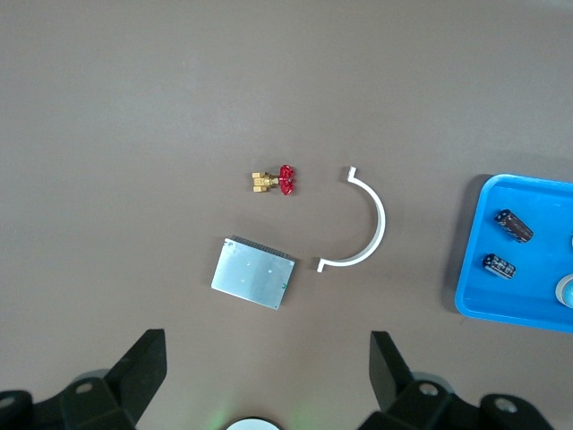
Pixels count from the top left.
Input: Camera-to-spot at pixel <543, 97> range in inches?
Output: 23.2 inches
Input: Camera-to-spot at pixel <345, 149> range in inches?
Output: 24.3 inches
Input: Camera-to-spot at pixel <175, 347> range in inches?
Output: 27.4 inches
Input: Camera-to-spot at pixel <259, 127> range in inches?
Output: 24.3 inches
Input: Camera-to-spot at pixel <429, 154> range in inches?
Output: 24.1 inches
